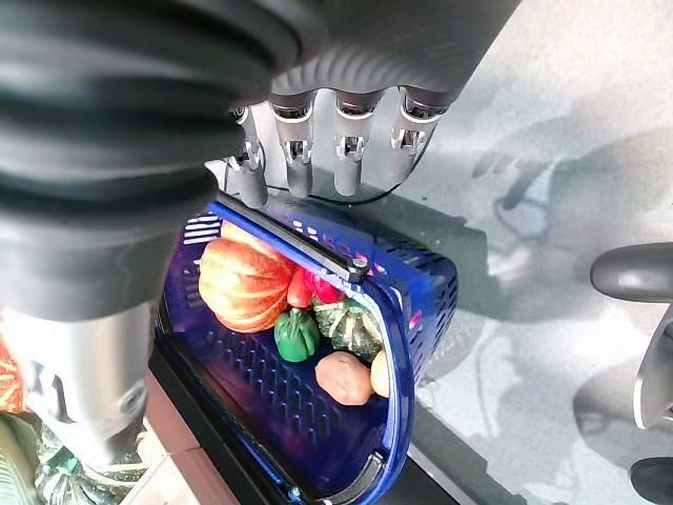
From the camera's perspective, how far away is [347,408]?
49.7 centimetres

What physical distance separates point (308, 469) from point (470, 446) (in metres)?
0.386

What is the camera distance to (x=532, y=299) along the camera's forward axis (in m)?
0.527

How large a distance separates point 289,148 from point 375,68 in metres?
0.074

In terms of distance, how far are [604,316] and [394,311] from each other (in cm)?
40.1

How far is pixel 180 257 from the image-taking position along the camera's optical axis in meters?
0.574

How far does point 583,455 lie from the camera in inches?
21.09

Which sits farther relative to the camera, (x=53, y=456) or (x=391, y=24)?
(x=53, y=456)

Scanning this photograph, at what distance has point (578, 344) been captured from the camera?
1.659ft

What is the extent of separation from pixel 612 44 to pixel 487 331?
0.428 meters

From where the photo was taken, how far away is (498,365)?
1.903 feet

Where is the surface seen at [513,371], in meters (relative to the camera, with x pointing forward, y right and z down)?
(0.569, 0.325, 0.170)

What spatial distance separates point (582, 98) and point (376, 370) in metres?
0.451

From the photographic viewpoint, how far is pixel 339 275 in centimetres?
27.9

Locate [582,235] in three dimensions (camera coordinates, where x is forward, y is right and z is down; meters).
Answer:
(0.474, 0.367, -0.050)

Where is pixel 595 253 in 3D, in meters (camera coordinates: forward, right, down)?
(0.471, 0.383, -0.025)

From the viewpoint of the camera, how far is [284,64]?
0.205ft

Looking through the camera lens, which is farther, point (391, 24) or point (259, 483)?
point (259, 483)

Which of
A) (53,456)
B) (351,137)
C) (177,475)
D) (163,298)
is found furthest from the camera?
(163,298)

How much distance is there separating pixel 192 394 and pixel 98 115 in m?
0.519

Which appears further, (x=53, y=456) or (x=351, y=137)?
(x=53, y=456)

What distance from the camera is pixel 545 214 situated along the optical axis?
493 mm

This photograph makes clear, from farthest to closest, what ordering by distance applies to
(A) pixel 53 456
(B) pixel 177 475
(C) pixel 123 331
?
1. (A) pixel 53 456
2. (B) pixel 177 475
3. (C) pixel 123 331
